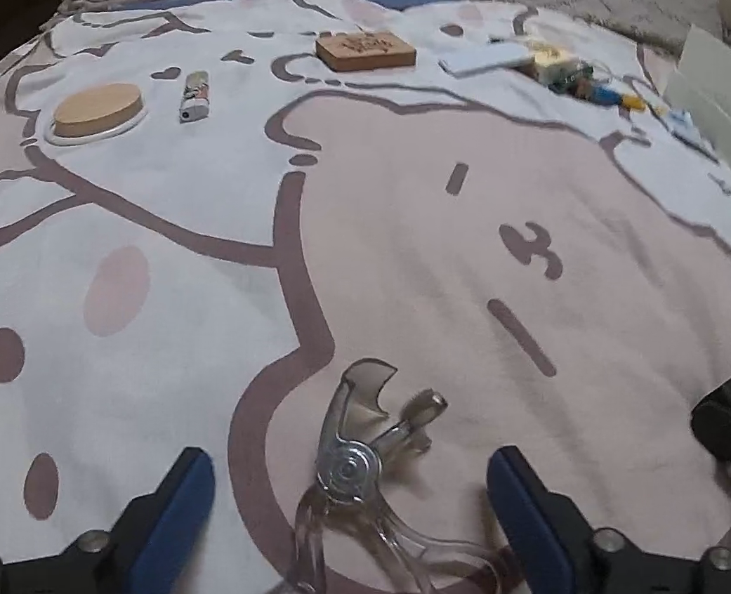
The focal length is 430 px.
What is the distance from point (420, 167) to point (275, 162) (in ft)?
0.250

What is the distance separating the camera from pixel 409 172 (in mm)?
220

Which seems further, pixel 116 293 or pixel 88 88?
pixel 88 88

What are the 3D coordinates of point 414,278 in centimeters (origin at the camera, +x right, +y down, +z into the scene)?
(1.9, -0.7, 17.0)

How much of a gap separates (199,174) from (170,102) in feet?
0.367

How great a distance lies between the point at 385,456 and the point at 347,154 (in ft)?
0.540

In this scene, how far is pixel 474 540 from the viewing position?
0.350 feet

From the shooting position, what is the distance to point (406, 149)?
23.5cm

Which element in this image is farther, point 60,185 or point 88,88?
point 88,88

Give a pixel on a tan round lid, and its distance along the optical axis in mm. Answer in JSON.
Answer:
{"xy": [96, 111], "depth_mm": 230}

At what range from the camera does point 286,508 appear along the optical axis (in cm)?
10.9

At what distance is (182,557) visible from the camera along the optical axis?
0.079 metres

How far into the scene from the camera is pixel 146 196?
0.190 m

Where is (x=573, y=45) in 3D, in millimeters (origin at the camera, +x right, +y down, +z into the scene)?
(245, -302, 403)

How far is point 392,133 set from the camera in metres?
0.246

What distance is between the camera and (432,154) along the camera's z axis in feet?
0.769

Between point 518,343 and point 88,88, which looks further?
point 88,88

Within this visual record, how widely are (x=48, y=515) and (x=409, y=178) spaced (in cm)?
21.3
